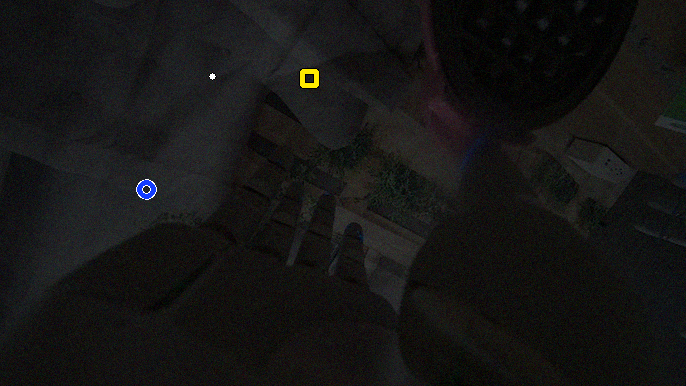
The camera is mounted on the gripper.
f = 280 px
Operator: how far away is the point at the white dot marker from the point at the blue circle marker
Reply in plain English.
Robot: I get 0.210 m.
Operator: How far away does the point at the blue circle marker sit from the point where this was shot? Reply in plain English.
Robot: Roughly 0.463 m from the viewpoint.
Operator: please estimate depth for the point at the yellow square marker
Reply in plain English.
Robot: I'd estimate 0.492 m.
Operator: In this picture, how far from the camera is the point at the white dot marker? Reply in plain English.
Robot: About 0.433 m.
